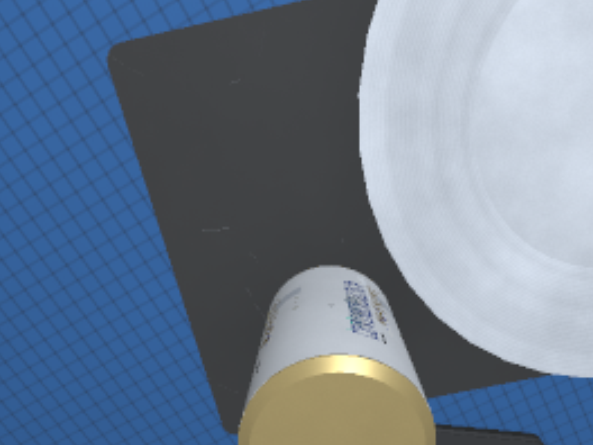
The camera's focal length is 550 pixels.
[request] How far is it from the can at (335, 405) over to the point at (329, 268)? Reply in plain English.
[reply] ~11.3 centimeters
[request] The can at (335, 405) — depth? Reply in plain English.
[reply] Roughly 16.3 centimeters.
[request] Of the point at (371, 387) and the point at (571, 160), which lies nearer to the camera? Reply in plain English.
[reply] Closer: the point at (371, 387)
